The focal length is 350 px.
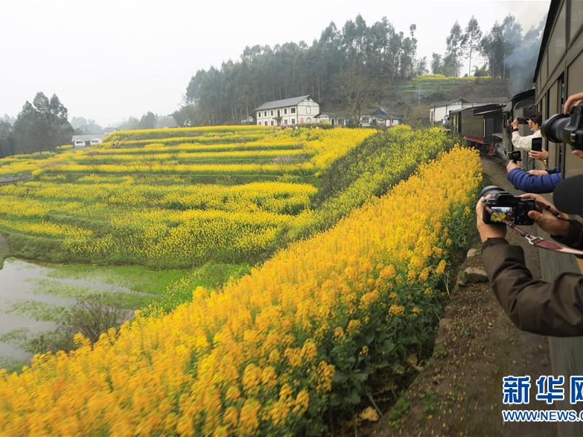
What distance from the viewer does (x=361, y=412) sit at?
3307 mm

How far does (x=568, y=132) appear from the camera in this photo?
133cm

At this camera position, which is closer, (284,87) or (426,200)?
(426,200)

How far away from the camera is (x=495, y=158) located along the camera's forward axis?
49.3ft

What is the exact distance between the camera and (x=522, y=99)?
1145cm

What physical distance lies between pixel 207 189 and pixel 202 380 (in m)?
17.9

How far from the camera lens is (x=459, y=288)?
4.80 metres

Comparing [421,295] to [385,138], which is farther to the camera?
[385,138]

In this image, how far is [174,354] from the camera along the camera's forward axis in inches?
107

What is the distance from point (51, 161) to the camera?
3492 centimetres

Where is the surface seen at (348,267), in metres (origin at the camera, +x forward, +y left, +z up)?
(3.81, -0.61, -0.53)

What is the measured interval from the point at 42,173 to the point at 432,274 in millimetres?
34033

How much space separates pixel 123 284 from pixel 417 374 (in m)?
10.9

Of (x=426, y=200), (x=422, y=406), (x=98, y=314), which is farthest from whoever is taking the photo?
(x=98, y=314)

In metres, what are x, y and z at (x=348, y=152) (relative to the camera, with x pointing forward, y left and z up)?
(21.51, -3.44, 4.04)

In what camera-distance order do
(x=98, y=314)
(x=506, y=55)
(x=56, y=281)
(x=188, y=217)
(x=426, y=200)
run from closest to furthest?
(x=426, y=200) < (x=98, y=314) < (x=56, y=281) < (x=188, y=217) < (x=506, y=55)

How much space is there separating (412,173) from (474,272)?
20.6ft

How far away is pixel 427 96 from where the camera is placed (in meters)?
55.5

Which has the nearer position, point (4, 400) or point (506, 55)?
point (4, 400)

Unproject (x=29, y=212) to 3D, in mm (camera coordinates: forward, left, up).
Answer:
(19918, 15032, 348)

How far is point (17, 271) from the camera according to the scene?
46.6ft

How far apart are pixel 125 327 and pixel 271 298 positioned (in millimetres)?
1601

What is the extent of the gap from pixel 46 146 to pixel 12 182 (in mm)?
24331
